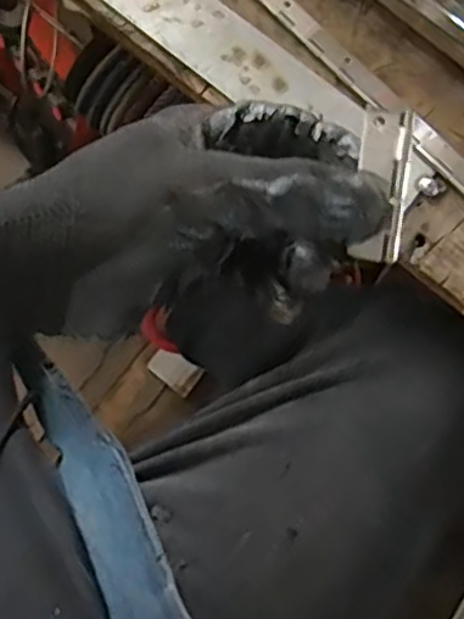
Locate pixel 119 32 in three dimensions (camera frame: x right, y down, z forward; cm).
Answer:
(-6.7, -16.6, 40.9)

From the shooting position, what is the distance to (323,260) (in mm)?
274

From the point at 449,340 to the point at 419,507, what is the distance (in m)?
0.09

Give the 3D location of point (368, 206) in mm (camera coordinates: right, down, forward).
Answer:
(46, -36, 245)

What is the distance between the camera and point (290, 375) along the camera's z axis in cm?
43.1

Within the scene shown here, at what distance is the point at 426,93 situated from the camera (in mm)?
409

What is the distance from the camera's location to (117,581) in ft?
1.22

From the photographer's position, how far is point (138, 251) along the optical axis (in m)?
0.24

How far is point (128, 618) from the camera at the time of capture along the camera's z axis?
362 millimetres

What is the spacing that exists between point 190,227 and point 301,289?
0.181ft

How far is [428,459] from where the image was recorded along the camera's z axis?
0.41 metres

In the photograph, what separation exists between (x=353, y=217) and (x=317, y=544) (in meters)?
0.20

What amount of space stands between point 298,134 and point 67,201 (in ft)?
0.29

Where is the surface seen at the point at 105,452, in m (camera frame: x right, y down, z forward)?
(-0.076, 0.081, 0.459)

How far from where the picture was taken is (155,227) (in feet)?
0.77

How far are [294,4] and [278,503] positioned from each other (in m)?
0.28

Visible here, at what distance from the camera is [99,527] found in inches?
15.64
